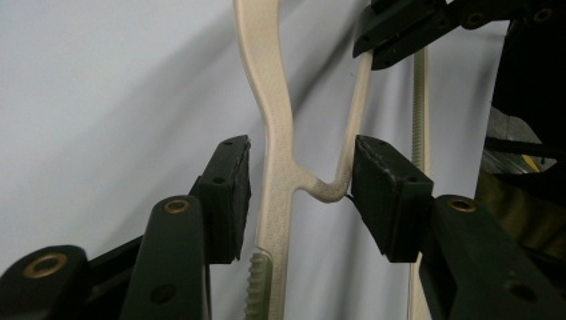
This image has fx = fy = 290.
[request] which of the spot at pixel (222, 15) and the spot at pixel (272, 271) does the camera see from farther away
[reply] the spot at pixel (222, 15)
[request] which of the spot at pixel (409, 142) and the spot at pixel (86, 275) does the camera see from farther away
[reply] the spot at pixel (409, 142)
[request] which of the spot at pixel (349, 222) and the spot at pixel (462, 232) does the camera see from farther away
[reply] the spot at pixel (349, 222)
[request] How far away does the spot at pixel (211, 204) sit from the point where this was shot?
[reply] 0.078 m
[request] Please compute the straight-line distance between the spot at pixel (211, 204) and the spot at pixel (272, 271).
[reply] 0.024 m
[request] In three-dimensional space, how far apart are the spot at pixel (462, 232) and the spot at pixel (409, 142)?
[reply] 0.158 m
